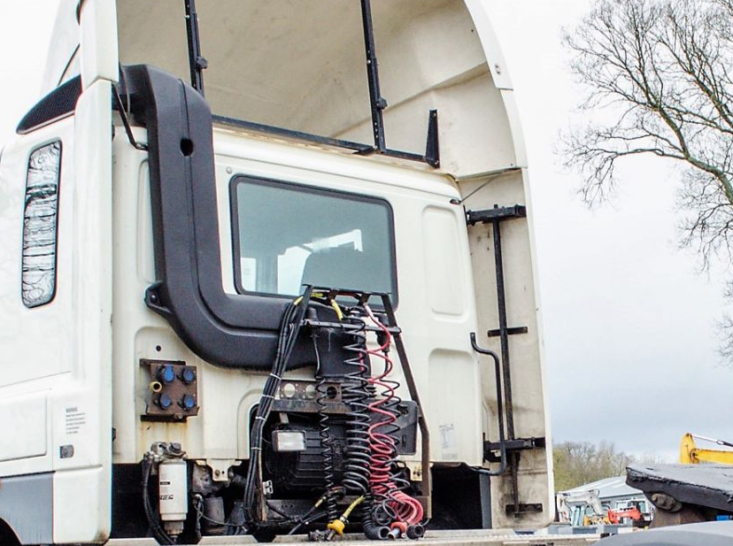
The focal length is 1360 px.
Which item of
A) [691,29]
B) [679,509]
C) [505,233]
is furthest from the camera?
[691,29]

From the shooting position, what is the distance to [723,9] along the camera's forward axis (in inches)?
1001

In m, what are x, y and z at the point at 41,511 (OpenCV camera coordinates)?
(-1.35, 1.00, 5.85)

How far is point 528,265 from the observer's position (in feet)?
22.2

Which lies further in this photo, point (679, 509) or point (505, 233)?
point (505, 233)

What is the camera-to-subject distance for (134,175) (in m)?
5.93

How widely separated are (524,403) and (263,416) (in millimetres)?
1555

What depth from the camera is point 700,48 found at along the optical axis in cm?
2556

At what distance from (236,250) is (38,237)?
2.85ft

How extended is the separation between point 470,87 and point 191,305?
2.07 metres

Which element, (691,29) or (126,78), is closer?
(126,78)

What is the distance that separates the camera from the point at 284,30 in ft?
23.1

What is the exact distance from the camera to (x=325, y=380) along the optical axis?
588cm

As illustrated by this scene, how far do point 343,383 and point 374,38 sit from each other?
2.06 metres

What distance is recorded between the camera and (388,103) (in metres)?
7.18

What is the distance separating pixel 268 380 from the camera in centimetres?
581

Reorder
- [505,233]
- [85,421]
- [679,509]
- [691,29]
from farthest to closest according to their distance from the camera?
[691,29] > [505,233] > [85,421] > [679,509]

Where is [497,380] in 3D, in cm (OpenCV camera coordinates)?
(64, 53, 673)

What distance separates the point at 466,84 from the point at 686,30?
64.9 ft

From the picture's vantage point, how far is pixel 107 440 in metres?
5.61

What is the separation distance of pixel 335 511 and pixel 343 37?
266cm

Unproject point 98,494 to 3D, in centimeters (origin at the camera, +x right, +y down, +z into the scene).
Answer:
(-106, 89, 558)

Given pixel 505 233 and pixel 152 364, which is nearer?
pixel 152 364
